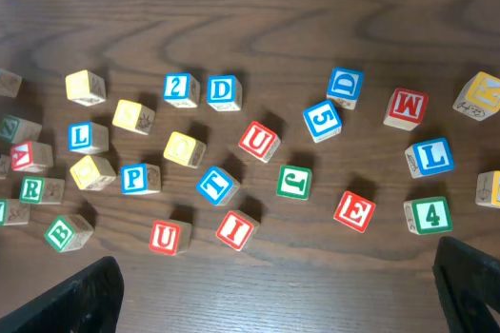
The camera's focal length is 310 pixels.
If this photo were placed immediately to the left of another photo, would the light-wood cube near (85, 85) be closer to the join than to this photo's outer edge?
1: no
2: yes
1
Which is horizontally closer to the image's right edge, the red-lettered cube near (356, 208) or the light-wood cube near (85, 85)?
1: the light-wood cube
2: the red-lettered cube
2
Sideways bump of the red-lettered cube near (356, 208) with the gripper: leading edge is left or right, camera view?
1: left
2: right
2
Suppose the photo is turned upside down. Does the light-wood cube near (85, 85) end up nearer the top than the yellow-faced cube near (185, 150)?
1: no
2: yes
1
